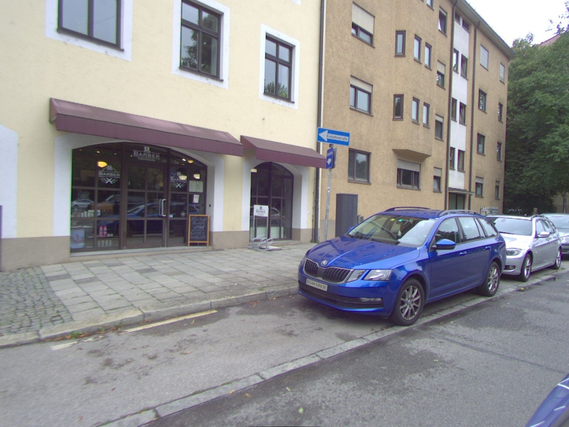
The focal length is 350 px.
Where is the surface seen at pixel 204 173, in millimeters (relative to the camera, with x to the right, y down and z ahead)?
(-2309, -1105, 10195)

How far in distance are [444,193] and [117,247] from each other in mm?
17058

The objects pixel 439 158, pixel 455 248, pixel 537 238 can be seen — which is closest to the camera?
pixel 455 248

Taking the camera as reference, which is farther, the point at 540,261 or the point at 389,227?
the point at 540,261

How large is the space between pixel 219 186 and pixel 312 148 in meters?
3.82

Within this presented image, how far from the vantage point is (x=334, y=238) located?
5.73 meters

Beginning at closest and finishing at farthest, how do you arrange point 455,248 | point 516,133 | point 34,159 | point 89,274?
1. point 455,248
2. point 89,274
3. point 34,159
4. point 516,133

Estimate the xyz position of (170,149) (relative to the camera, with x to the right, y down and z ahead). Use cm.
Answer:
(-298, -162, 926)

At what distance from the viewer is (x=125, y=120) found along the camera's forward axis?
295 inches

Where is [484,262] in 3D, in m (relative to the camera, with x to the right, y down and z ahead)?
(3.40, 0.81, 6.01)

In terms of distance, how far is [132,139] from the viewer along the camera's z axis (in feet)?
24.6

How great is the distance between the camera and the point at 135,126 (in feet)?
24.7

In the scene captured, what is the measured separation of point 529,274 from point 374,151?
821cm

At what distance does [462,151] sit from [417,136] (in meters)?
7.61

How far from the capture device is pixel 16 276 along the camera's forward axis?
625 centimetres

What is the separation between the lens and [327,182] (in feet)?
42.3

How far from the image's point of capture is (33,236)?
705 centimetres

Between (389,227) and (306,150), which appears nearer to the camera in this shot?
(389,227)

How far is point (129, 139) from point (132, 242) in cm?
354

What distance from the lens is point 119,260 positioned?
303 inches

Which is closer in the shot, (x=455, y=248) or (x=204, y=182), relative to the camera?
(x=455, y=248)

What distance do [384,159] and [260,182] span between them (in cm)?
558

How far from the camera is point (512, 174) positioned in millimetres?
33145
